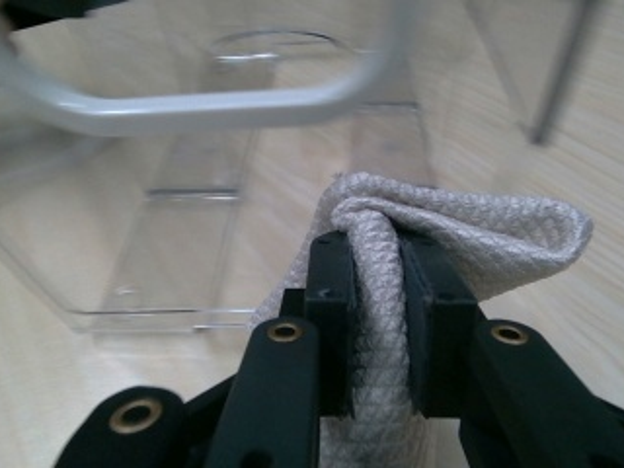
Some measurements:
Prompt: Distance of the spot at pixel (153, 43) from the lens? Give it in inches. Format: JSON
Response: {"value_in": 13.9}

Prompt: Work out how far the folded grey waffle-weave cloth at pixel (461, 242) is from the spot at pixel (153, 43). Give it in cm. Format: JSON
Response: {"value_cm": 34.3}

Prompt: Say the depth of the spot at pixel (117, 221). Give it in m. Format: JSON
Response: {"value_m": 0.209}

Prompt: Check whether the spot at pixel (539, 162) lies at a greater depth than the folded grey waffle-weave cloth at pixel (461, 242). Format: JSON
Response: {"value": true}

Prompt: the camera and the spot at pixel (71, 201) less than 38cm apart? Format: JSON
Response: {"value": true}

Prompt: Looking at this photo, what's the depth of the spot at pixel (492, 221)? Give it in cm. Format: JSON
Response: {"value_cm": 10.1}

